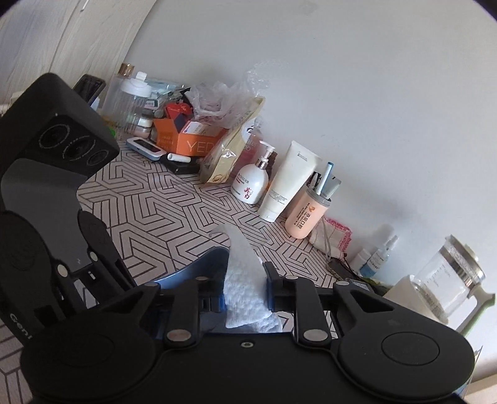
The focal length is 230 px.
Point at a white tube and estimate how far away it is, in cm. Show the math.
Pixel: (301, 162)
Edge pixels: (262, 218), (307, 149)
Span in pixels = √((307 − 262)² + (218 − 149)²) = 82 px
Actual span ≈ 18.2 cm
Distance = focal length × actual span / span in pixels = 230 × 18.2 / 82 = 51.0 cm
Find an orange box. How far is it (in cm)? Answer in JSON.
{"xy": [197, 138], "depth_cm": 54.1}
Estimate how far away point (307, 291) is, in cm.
9.1
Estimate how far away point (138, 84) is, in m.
0.428
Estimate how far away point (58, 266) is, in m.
0.087
